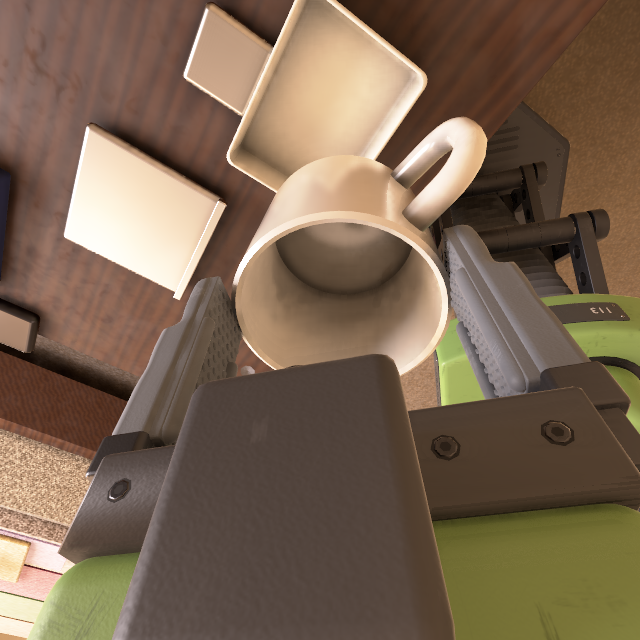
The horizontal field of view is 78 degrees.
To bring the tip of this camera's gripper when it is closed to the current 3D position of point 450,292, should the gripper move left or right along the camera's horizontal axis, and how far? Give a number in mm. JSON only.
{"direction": "right", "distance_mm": 43}

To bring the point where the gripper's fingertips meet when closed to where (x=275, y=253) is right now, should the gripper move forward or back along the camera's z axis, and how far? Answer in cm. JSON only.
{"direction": "forward", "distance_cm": 5.8}

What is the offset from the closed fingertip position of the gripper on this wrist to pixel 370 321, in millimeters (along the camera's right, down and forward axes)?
(22, 16, 53)

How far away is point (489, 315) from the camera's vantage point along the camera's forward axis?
103 millimetres

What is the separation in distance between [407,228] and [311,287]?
0.107 meters

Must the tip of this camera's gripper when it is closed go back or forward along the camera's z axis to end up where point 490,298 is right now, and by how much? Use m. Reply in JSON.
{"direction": "back", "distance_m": 0.050}

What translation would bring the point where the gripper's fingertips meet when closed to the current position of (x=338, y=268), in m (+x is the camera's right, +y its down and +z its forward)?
(0.005, -0.015, 0.067)

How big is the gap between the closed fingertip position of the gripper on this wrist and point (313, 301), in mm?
68

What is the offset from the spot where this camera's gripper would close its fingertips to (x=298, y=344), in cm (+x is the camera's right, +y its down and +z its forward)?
(-1.6, 2.7, 3.7)

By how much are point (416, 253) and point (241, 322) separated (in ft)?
0.325

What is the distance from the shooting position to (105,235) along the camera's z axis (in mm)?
547

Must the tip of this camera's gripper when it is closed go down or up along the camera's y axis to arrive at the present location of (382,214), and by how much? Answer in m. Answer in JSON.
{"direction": "up", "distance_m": 0.021}

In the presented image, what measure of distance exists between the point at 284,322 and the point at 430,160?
0.100 m

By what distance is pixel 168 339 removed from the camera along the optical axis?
127 millimetres

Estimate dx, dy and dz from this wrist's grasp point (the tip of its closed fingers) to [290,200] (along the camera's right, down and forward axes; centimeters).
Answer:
(-1.7, -3.2, -0.4)

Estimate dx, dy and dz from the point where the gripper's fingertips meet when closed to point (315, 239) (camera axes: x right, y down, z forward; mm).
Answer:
(-8, -29, 57)

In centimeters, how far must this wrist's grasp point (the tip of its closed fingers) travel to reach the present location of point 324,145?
36.6

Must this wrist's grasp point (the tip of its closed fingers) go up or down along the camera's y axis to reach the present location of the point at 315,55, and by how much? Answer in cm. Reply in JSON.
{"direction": "up", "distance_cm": 26.4}

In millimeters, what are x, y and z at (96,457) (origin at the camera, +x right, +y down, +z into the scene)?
(-53, 33, 93)

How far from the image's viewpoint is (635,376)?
0.480 metres
